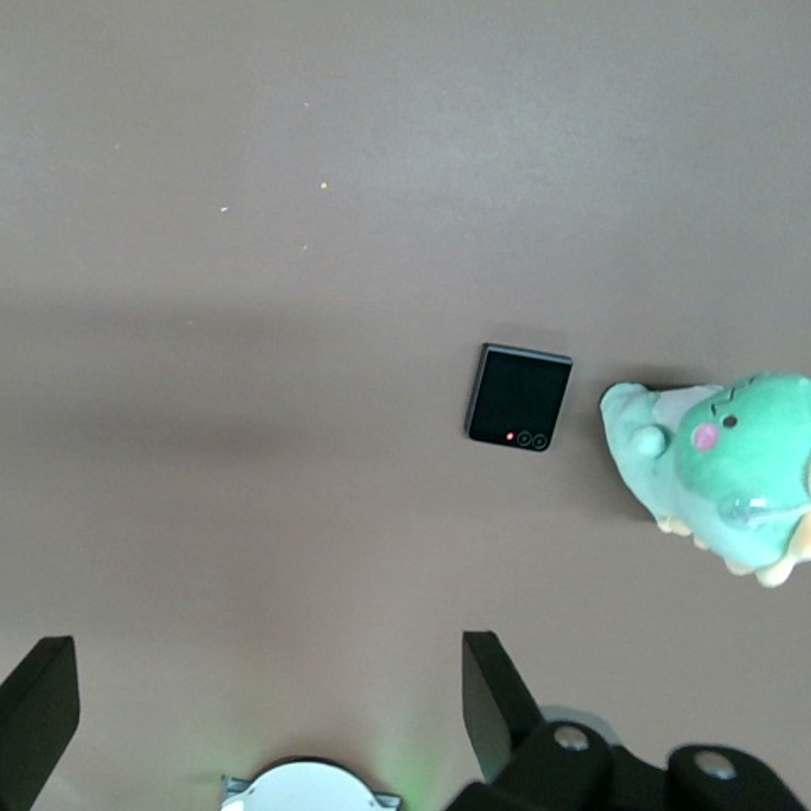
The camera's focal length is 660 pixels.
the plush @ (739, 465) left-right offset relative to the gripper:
right by 268 mm
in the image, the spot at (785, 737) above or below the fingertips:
below
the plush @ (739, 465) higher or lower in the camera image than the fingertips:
higher
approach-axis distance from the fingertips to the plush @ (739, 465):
224 mm
